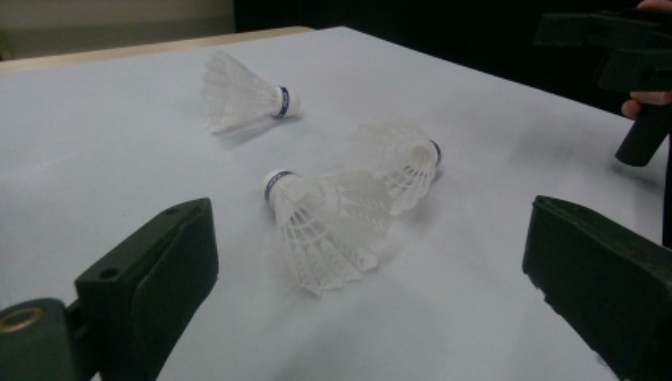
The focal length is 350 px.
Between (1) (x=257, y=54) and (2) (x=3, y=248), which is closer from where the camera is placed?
(2) (x=3, y=248)

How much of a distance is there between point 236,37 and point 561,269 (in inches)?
23.08

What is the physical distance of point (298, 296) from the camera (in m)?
0.169

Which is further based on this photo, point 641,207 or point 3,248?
point 641,207

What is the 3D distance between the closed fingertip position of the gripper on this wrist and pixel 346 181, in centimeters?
7.5

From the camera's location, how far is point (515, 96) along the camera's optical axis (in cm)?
43.9

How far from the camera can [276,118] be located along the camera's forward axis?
0.311 meters

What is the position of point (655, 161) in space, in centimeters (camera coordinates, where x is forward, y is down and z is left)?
(33.6, -2.9, -31.4)

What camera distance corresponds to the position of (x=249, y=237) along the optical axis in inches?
7.69

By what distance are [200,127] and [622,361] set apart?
0.940ft

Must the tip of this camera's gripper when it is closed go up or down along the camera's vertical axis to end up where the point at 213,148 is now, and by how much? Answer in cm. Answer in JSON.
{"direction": "up", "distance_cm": 4.0}

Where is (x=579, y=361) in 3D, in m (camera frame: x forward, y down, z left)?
(0.160, 0.080, -0.114)

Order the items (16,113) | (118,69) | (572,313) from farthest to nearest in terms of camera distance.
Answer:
(118,69)
(16,113)
(572,313)

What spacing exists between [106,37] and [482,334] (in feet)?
4.640

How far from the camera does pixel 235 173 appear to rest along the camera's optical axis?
239mm

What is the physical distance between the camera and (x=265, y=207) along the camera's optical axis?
0.217 metres

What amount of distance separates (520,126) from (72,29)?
1316mm

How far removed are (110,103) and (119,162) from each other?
0.311 feet

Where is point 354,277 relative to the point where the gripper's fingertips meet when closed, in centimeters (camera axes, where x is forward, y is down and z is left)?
(6.9, 3.8, 0.0)

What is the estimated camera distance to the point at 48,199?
198mm

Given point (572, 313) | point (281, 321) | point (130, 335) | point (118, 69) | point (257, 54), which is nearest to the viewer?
point (130, 335)

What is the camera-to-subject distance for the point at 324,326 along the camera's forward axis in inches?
6.20

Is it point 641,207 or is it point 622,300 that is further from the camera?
point 641,207

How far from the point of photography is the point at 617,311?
67 mm

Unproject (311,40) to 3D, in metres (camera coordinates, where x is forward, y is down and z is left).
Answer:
(0.524, -0.229, 0.039)

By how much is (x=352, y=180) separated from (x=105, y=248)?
0.133 metres

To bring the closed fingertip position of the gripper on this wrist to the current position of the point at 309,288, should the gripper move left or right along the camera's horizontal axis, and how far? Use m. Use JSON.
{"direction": "left", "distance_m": 0.023}
